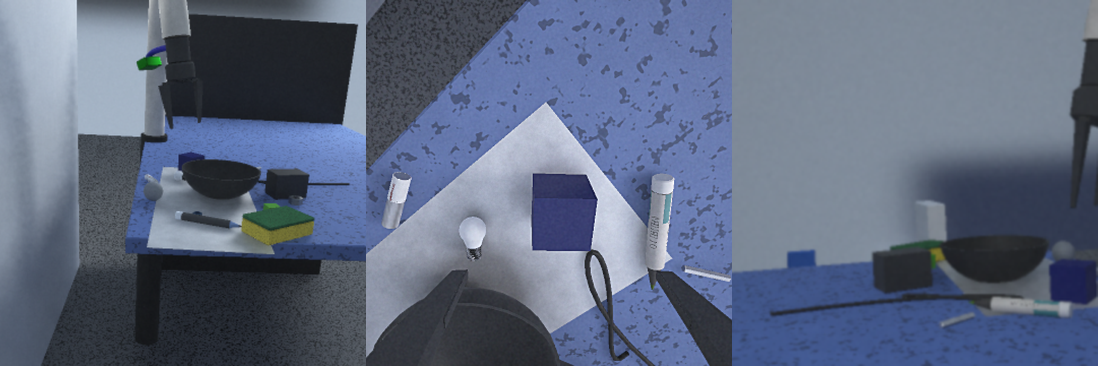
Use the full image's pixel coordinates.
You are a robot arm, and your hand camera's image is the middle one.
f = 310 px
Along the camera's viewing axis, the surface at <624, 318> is 34.7 cm out.
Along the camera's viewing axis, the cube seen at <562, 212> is 23.1 cm out.
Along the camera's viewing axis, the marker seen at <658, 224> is 27.7 cm out.
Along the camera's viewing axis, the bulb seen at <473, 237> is 26.2 cm out.
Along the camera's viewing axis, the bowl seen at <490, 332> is 33.7 cm out.
